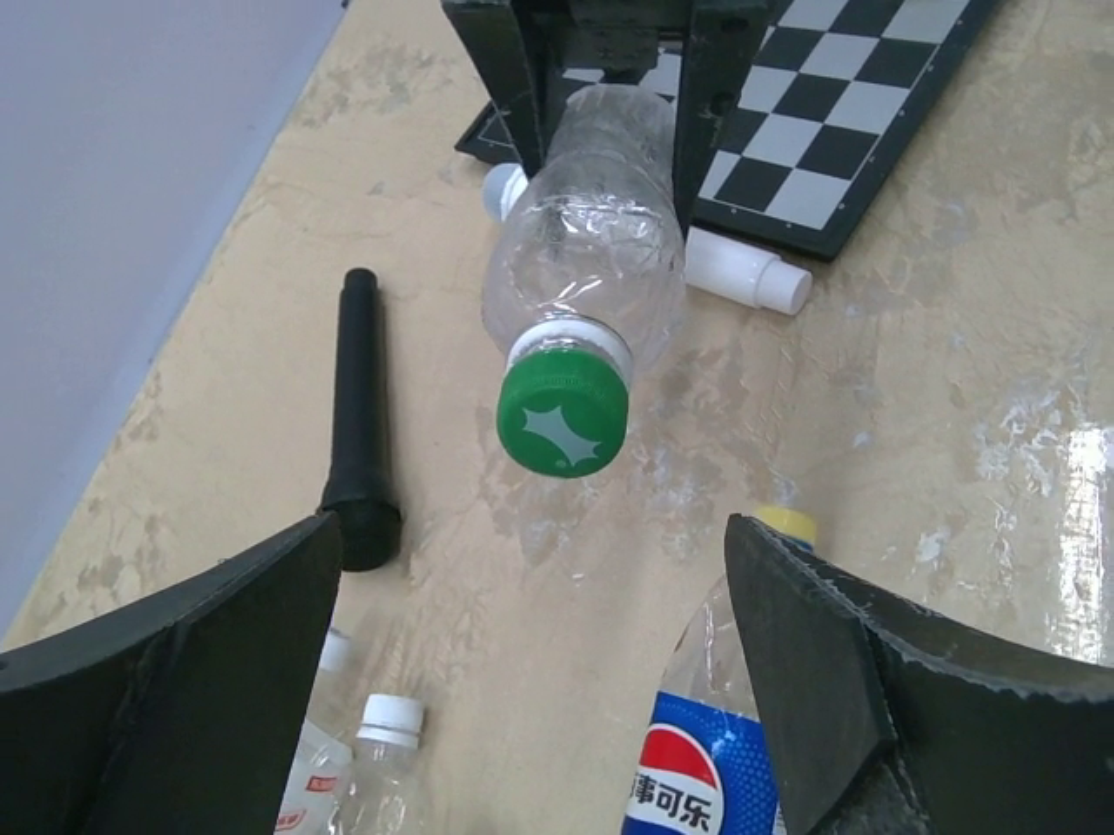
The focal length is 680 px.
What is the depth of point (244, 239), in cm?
63.6
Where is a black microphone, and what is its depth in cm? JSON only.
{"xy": [361, 496], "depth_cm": 39.0}
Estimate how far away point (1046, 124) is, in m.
0.371
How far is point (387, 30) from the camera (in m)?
0.699
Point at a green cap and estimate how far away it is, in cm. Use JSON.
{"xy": [563, 399], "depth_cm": 14.8}
